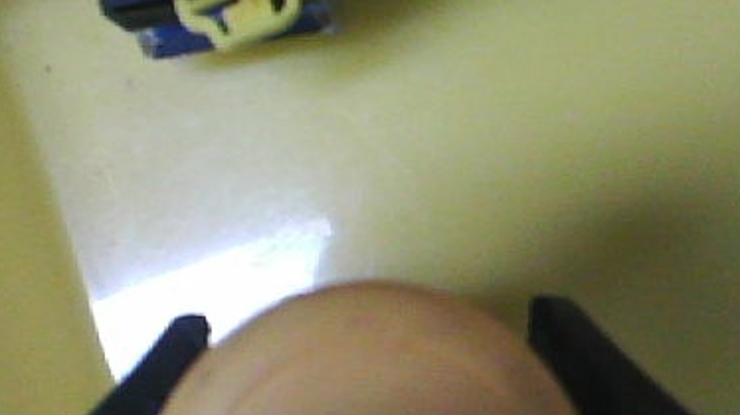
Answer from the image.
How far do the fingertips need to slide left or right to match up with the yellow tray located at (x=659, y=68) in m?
right 0.045 metres
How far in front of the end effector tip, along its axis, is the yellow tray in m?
around 0.053 metres
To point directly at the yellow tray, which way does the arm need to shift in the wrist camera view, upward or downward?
up
